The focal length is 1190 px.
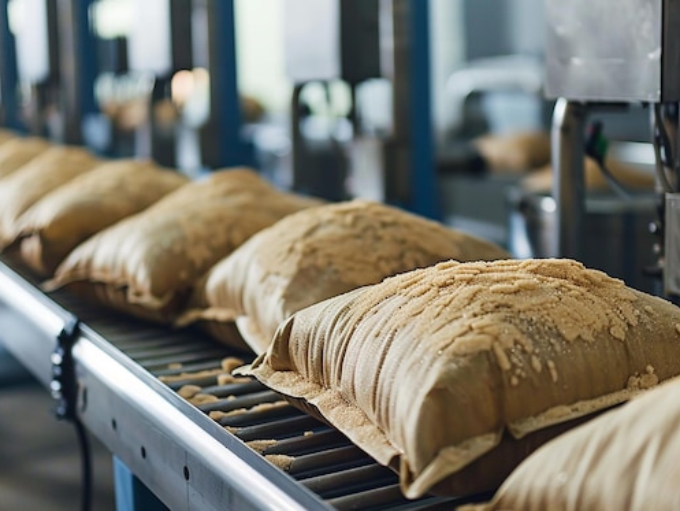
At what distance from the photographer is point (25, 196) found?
9.41 ft

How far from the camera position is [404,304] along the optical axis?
48.5 inches

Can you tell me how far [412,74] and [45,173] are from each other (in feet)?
3.21

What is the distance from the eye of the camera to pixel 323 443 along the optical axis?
135cm

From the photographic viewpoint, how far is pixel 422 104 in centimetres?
274

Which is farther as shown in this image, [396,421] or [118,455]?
[118,455]

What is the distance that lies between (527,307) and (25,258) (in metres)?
1.64

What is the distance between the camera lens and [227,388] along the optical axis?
5.29ft

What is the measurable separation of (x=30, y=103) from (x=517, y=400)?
4.76 m

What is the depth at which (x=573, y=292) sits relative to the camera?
46.8 inches

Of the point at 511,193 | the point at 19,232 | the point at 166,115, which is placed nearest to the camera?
the point at 19,232

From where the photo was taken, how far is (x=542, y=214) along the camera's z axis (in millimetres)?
3080

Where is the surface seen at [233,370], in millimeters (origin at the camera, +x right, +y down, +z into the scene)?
(-149, 160, 1658)

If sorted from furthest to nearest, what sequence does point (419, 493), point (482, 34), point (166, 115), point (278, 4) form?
point (278, 4) > point (482, 34) > point (166, 115) > point (419, 493)

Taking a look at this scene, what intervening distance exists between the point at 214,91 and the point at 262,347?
6.67ft

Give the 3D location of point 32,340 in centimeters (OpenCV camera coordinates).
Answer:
(-55, 15, 212)

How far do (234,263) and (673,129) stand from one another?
0.69m

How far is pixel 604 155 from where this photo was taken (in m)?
2.12

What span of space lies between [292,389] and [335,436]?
0.08 metres

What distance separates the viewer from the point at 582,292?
1195 millimetres

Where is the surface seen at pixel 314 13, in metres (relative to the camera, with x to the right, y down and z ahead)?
(-0.06, -0.58, 2.85)

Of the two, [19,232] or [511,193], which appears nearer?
[19,232]

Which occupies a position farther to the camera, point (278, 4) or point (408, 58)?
point (278, 4)
